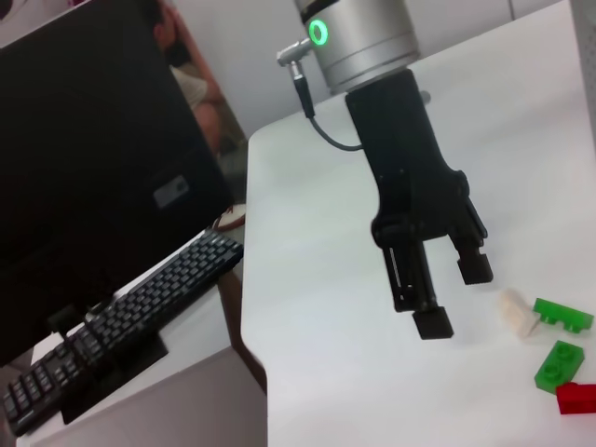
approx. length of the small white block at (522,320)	3.3 centimetres.
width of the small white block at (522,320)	1.8 centimetres.
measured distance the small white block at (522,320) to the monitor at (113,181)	54.3 centimetres.
